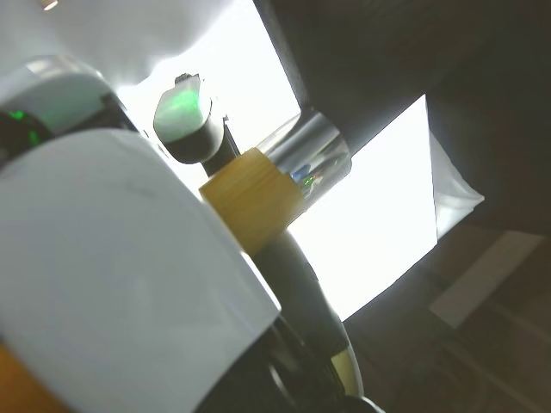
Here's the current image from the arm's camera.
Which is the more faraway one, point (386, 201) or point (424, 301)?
Point (424, 301).
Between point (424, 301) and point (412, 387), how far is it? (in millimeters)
About 675 mm.
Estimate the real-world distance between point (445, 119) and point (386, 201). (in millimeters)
About 203 mm.
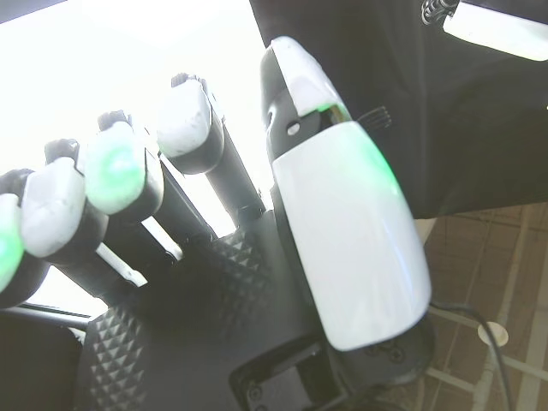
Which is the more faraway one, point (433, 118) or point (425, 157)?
Point (425, 157).
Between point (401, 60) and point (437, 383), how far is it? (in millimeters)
About 2245 mm.
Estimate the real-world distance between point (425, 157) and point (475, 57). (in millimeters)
About 286 mm.
